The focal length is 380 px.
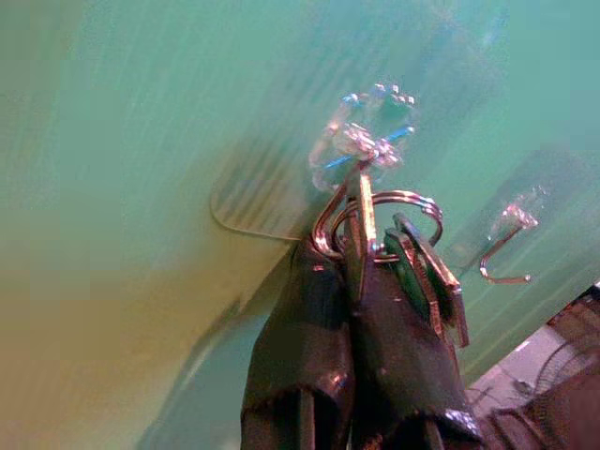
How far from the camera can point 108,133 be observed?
59mm

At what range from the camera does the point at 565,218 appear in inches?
6.45

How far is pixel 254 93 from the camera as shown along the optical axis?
0.064 m

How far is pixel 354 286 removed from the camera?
0.245ft

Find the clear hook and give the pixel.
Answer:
(369, 142)

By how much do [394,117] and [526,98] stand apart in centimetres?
4.1

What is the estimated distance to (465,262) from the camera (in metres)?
0.143

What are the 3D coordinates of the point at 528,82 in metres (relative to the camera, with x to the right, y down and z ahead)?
(0.054, -0.034, 0.092)

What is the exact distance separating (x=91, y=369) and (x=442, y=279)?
0.084m

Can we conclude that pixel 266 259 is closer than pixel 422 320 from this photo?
No

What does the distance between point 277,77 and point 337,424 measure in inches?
2.21

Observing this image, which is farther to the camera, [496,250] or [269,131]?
[496,250]

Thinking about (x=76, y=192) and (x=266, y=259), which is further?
(x=266, y=259)

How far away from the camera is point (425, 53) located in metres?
0.073

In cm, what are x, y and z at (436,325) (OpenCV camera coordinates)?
(2.4, 1.8, 7.0)

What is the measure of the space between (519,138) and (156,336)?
11.1 centimetres

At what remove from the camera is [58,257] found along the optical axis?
0.070 m

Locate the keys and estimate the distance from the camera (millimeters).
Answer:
[415, 266], 77 millimeters

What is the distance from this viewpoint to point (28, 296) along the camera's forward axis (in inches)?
2.86
